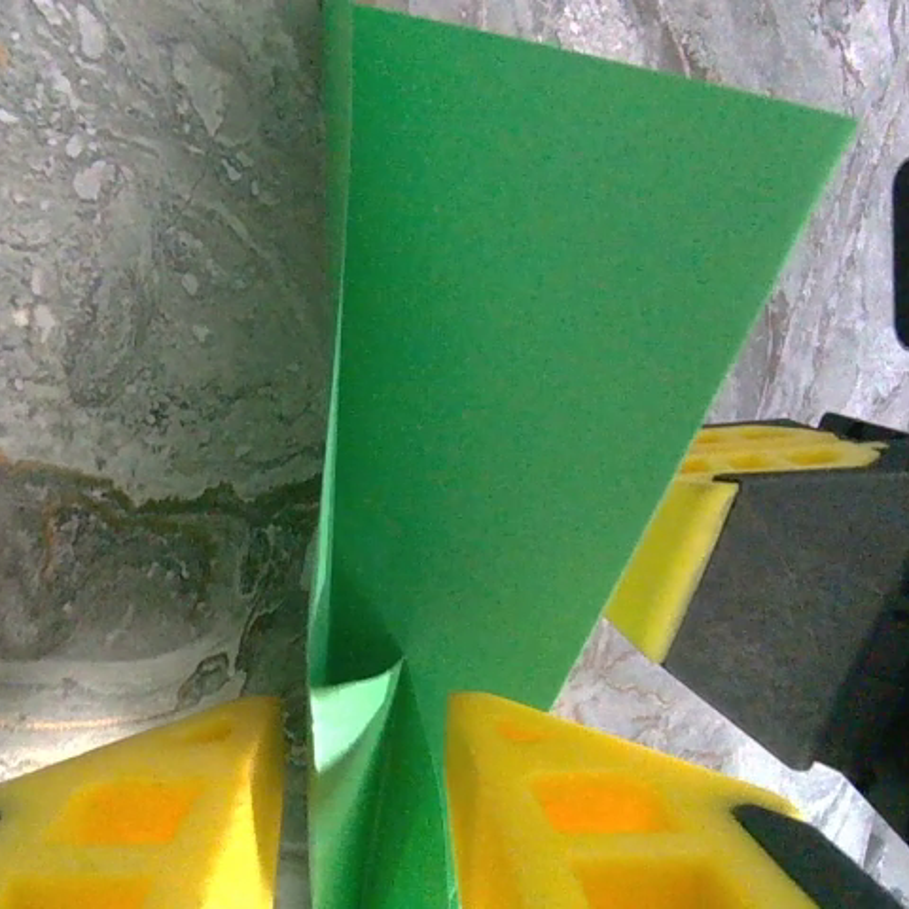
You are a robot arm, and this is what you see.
you're the gripper. is the thin bright green paper sheet @ (561, 228) less than 0.04 meters from your fingertips? Return a boolean.
false

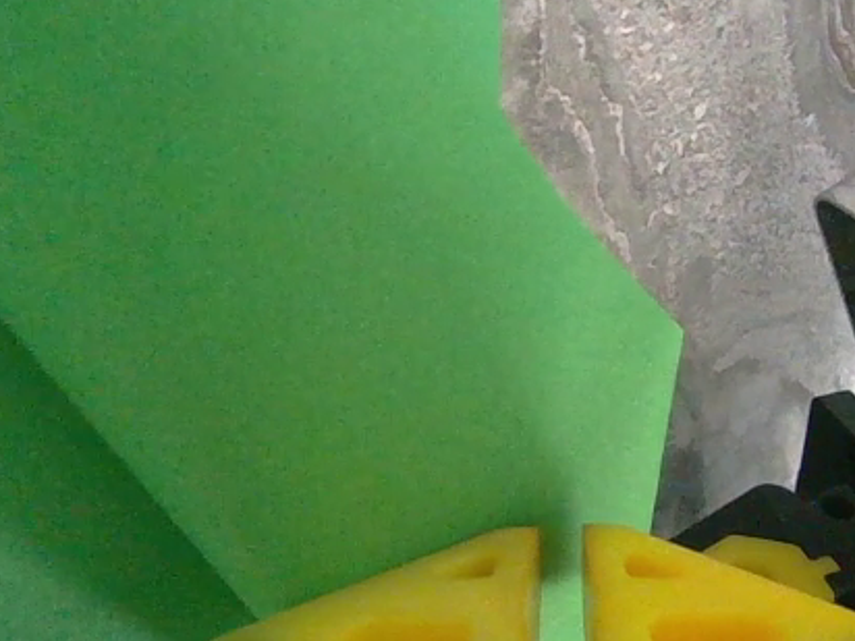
you're the gripper. is the green paper @ (44, 596) less than 0.021 meters from your fingertips? Return a boolean.
false

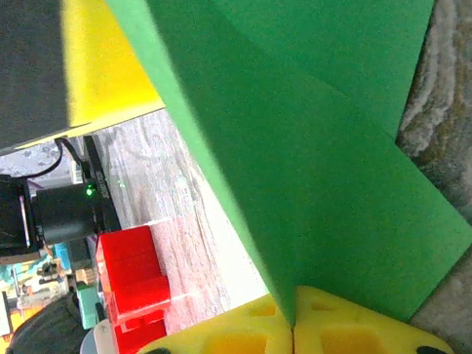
you're the gripper. is the thin bright green paper sheet @ (276, 40) less than 0.045 meters from your fingertips? Return a boolean.
false

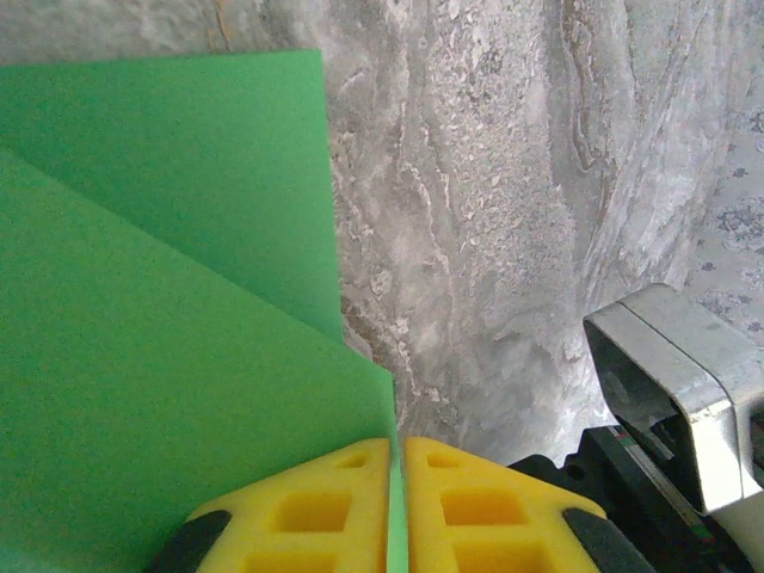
you're the gripper. is the green paper @ (205, 149) less than 0.1 meters from your fingertips? Return a boolean.
true

